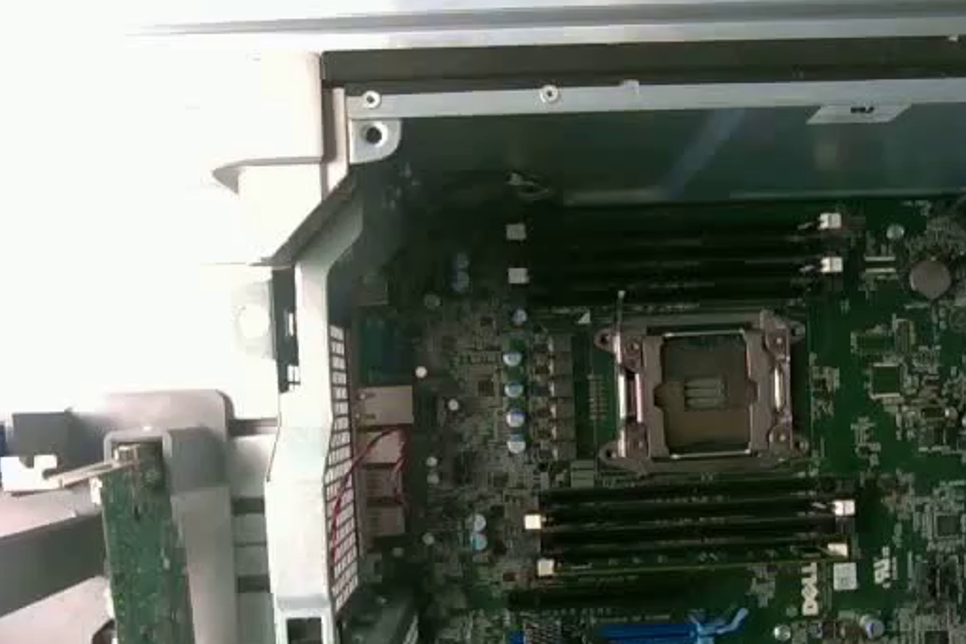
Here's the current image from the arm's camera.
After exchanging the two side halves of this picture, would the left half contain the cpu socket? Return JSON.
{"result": "yes"}
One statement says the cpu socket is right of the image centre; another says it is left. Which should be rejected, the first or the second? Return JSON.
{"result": "the second"}
